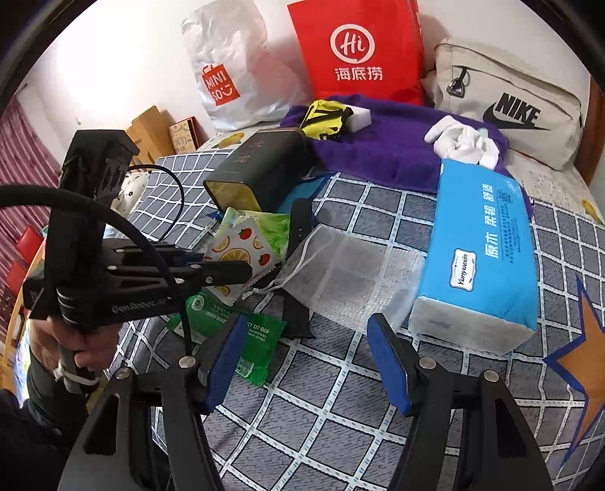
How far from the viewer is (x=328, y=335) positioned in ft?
0.550

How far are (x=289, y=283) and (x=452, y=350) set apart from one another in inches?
5.68

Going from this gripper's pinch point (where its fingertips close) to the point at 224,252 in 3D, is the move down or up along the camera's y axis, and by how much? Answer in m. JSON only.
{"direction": "up", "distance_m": 0.040}

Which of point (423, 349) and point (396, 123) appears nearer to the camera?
point (423, 349)

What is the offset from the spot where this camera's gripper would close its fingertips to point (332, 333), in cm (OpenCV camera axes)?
(1.7, 2.1, 3.9)

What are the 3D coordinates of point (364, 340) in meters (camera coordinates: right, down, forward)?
(0.042, 0.060, 0.159)

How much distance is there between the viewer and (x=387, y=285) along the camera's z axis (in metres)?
0.183

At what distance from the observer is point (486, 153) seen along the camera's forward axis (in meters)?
0.206

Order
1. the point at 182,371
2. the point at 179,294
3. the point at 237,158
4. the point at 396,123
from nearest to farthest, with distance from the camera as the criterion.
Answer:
the point at 182,371
the point at 179,294
the point at 237,158
the point at 396,123

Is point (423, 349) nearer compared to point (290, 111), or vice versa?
point (423, 349)

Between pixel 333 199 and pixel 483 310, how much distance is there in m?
0.191

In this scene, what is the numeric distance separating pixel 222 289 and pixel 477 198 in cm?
21.8

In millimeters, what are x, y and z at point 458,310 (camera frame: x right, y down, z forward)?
(84, 30, 108)

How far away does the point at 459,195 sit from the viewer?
0.150 meters

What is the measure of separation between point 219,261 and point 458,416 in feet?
0.688

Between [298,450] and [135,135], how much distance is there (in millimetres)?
1181

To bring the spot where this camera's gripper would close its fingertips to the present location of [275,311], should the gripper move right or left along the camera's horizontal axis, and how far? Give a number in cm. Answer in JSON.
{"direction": "left", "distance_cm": 2.8}

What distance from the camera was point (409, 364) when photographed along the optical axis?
2.93 inches

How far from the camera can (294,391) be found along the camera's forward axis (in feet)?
0.487

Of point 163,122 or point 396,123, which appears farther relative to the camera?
point 163,122

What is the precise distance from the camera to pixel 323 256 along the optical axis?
0.696 feet

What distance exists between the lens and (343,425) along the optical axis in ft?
0.421

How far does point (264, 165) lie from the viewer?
0.757 ft

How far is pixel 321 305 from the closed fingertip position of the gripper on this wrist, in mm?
55

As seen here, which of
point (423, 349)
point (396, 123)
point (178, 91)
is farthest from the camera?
point (178, 91)

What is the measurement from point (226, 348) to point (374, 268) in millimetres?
144

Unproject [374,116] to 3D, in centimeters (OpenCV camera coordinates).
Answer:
(12.5, -26.5, 36.8)
